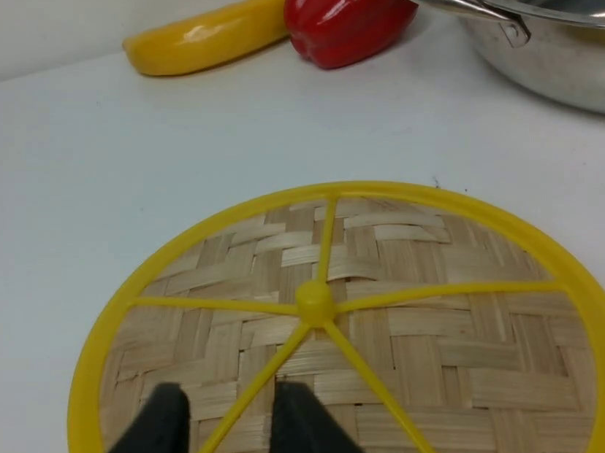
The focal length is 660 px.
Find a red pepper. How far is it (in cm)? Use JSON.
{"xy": [345, 28], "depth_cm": 41.9}
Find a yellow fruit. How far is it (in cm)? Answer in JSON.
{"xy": [199, 42], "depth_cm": 47.0}
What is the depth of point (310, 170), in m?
0.379
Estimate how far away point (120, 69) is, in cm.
52.8
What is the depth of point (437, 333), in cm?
24.6
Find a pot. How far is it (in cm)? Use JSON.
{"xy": [588, 48], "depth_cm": 30.2}
